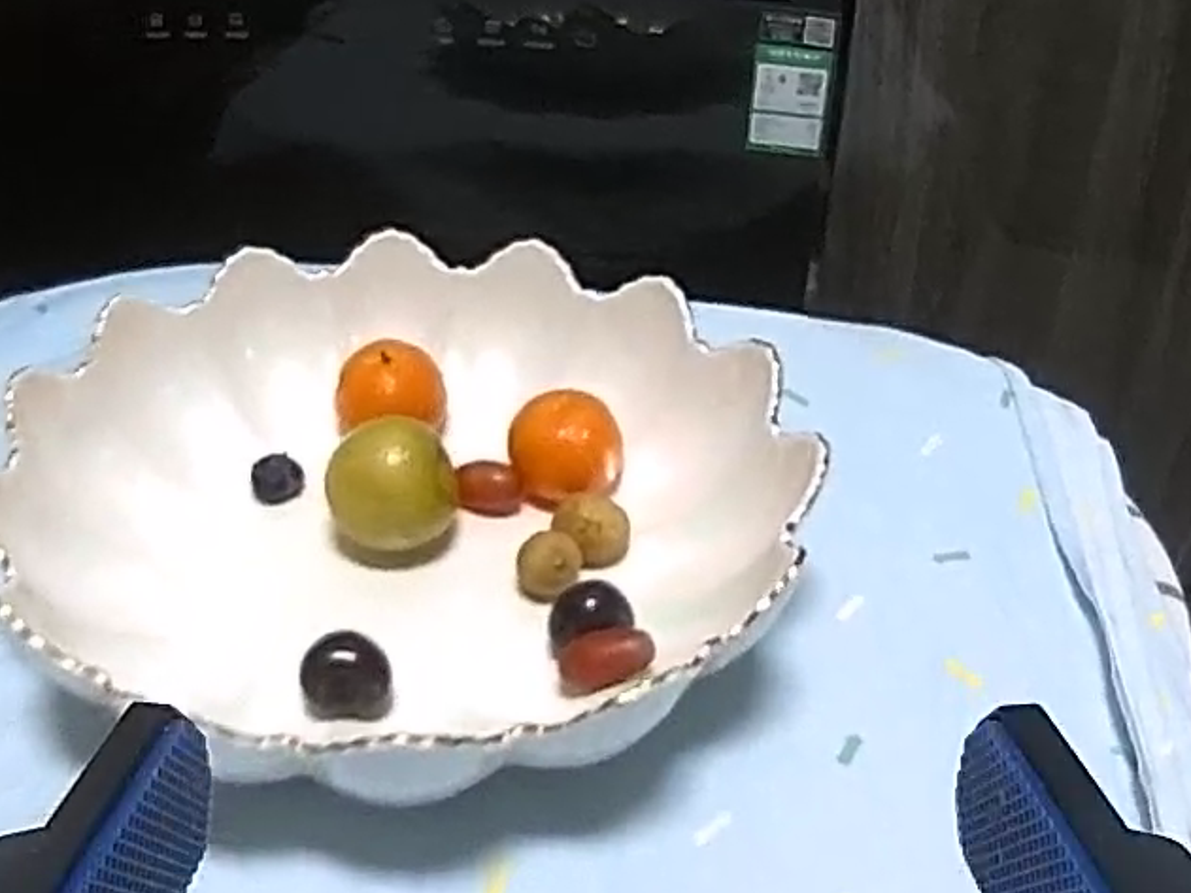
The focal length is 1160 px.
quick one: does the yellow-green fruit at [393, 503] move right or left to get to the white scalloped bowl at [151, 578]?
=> left
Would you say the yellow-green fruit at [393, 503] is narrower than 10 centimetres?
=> yes
